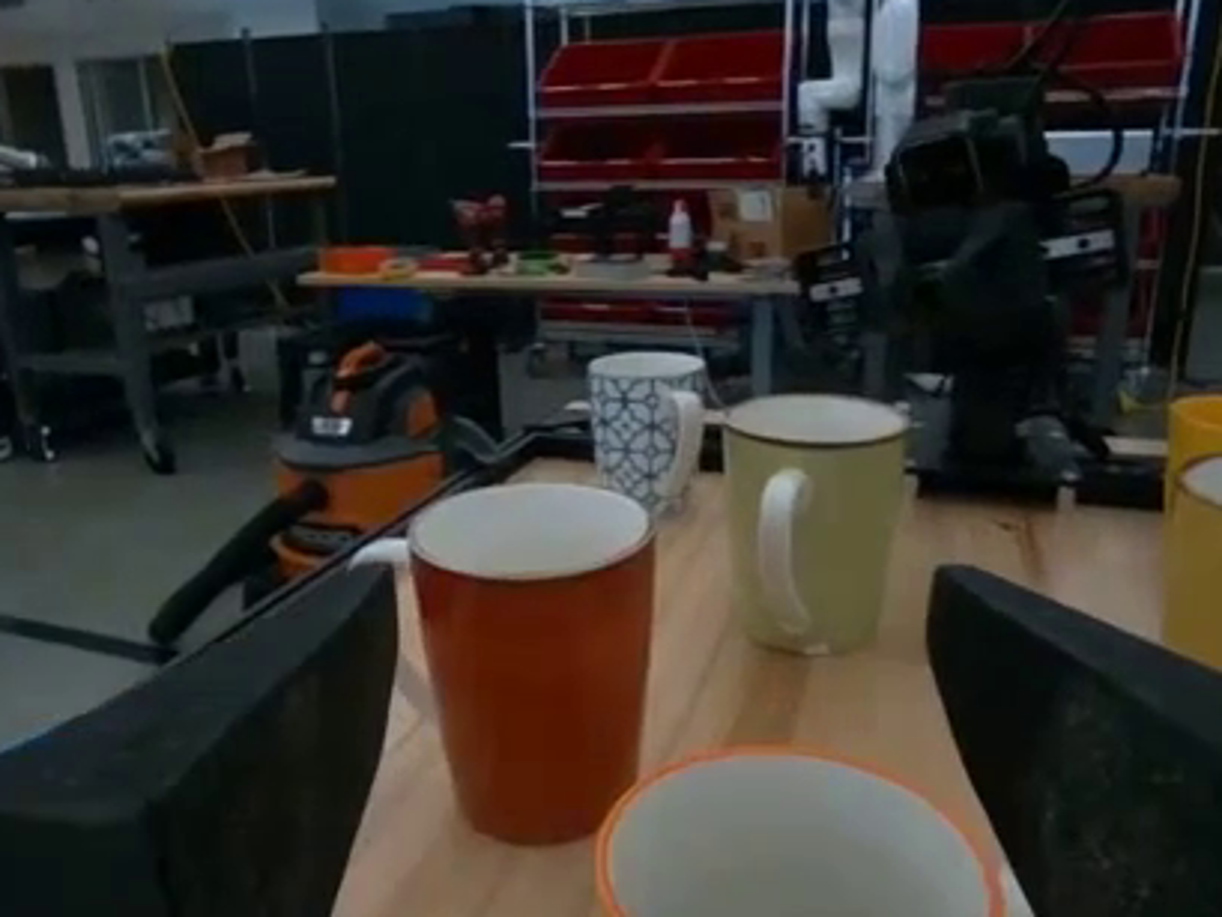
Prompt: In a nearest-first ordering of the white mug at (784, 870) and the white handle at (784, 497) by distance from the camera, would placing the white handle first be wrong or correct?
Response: Wrong

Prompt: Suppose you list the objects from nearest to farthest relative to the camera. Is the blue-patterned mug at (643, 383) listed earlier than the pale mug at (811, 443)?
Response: No

